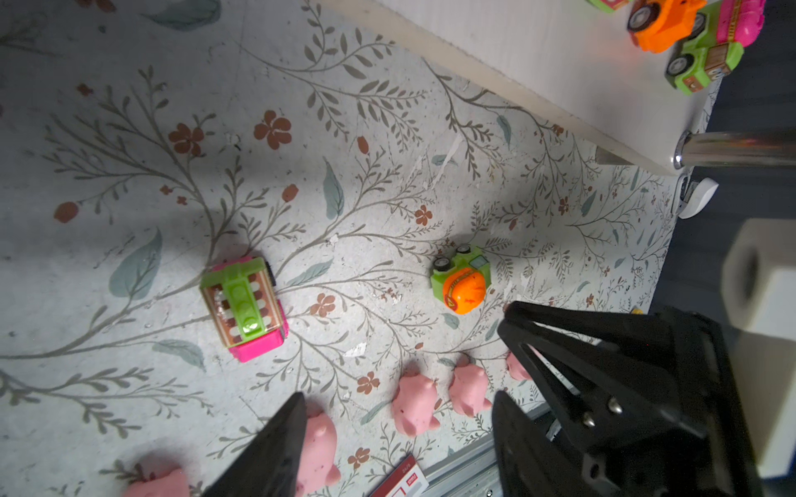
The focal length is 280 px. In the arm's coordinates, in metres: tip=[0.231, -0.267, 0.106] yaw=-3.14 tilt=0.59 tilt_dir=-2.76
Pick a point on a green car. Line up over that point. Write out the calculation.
Green car: pixel (706, 59)
Where the gripper would land: (313, 301)
Error right in the image ≈ 0.241 m
Error up in the image ≈ 0.140 m
Image right, in the arm's axes = (cos(yaw), sin(yaw)) = (cos(-3.14), sin(-3.14)) = (-1.000, -0.002)
Image up, in the arm's axes = (-sin(yaw), cos(yaw)) = (0.002, -1.000)
Move = error right × image right + error up × image up = 0.241 × (-1.000, -0.002) + 0.140 × (0.002, -1.000) = (-0.241, -0.140) m
New position = tip + move = (0.231, -0.267) + (-0.241, -0.140) = (-0.010, -0.407) m
Distance to move = √((-0.241)² + (-0.140)²) = 0.279 m
Already lined up (within 0.02 m)? 0.279 ≥ 0.02, so no
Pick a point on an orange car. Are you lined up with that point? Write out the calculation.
Orange car: pixel (661, 21)
Where the gripper would land: (313, 301)
Error right in the image ≈ 0.172 m
Error up in the image ≈ 0.146 m
Image right, in the arm's axes = (cos(yaw), sin(yaw)) = (cos(-3.14), sin(-3.14)) = (-1.000, -0.002)
Image up, in the arm's axes = (-sin(yaw), cos(yaw)) = (0.002, -1.000)
Move = error right × image right + error up × image up = 0.172 × (-1.000, -0.002) + 0.146 × (0.002, -1.000) = (-0.172, -0.146) m
New position = tip + move = (0.231, -0.267) + (-0.172, -0.146) = (0.059, -0.413) m
Distance to move = √((-0.172)² + (-0.146)²) = 0.226 m
Lined up (within 0.02 m)? 0.226 ≥ 0.02, so no
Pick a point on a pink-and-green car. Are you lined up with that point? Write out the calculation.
Pink-and-green car: pixel (728, 25)
Where the gripper would land: (313, 301)
Error right in the image ≈ 0.245 m
Error up in the image ≈ 0.158 m
Image right, in the arm's axes = (cos(yaw), sin(yaw)) = (cos(-3.14), sin(-3.14)) = (-1.000, -0.002)
Image up, in the arm's axes = (-sin(yaw), cos(yaw)) = (0.002, -1.000)
Move = error right × image right + error up × image up = 0.245 × (-1.000, -0.002) + 0.158 × (0.002, -1.000) = (-0.245, -0.158) m
New position = tip + move = (0.231, -0.267) + (-0.245, -0.158) = (-0.014, -0.425) m
Distance to move = √((-0.245)² + (-0.158)²) = 0.292 m
Lined up (within 0.02 m)? 0.292 ≥ 0.02, so no
